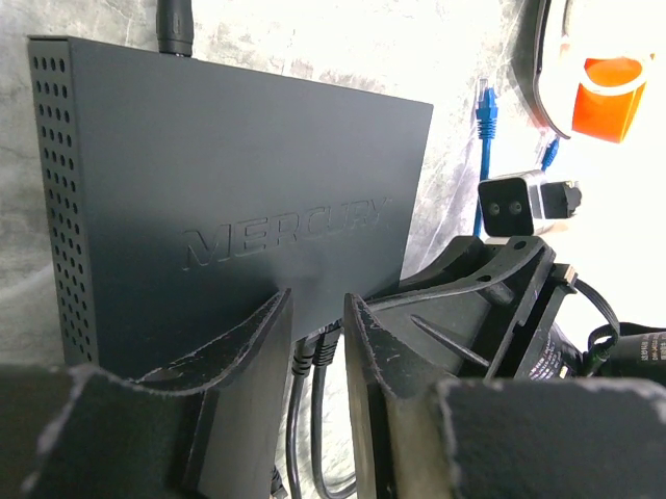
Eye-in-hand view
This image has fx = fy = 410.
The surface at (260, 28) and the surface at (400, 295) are 13.2 centimeters apart.
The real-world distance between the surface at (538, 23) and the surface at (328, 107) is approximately 27.3 centimeters.
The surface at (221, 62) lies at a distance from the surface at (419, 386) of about 11.5 centimeters.
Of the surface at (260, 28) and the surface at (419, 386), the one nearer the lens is the surface at (419, 386).
